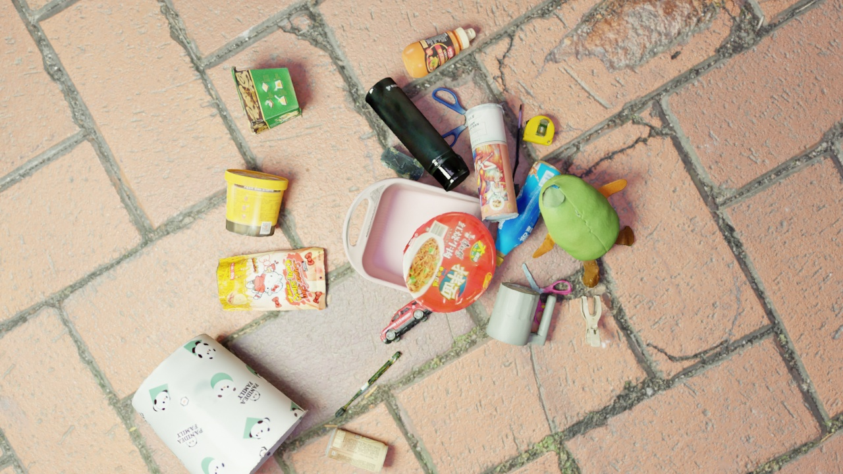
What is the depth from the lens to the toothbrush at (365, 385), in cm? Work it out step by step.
Opposite edges: (400, 351), (335, 417)
Actual span parallel to the image plane ~ 18.8 cm
Span in pixels = sqrt((400 - 335)**2 + (417 - 351)**2) = 93 px
Focal length ~ 600 px
Depth = focal length * actual span / span in pixels = 600 * 18.8 / 93 = 121.3 cm
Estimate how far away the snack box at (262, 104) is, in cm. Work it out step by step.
Opposite edges: (235, 67), (256, 133)
Actual span parallel to the image plane ~ 13.4 cm
Span in pixels = sqrt((256 - 235)**2 + (133 - 67)**2) = 69 px
Depth = focal length * actual span / span in pixels = 600 * 13.4 / 69 = 116.5 cm
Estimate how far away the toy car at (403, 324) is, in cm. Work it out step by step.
Opposite edges: (382, 341), (427, 309)
Actual span parallel to the image plane ~ 11.0 cm
Span in pixels = sqrt((427 - 382)**2 + (341 - 309)**2) = 55 px
Depth = focal length * actual span / span in pixels = 600 * 11.0 / 55 = 120.0 cm
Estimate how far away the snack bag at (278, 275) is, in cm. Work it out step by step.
Opposite edges: (217, 281), (325, 278)
Actual span parallel to the image plane ~ 21.7 cm
Span in pixels = sqrt((325 - 217)**2 + (281 - 278)**2) = 108 px
Depth = focal length * actual span / span in pixels = 600 * 21.7 / 108 = 120.6 cm
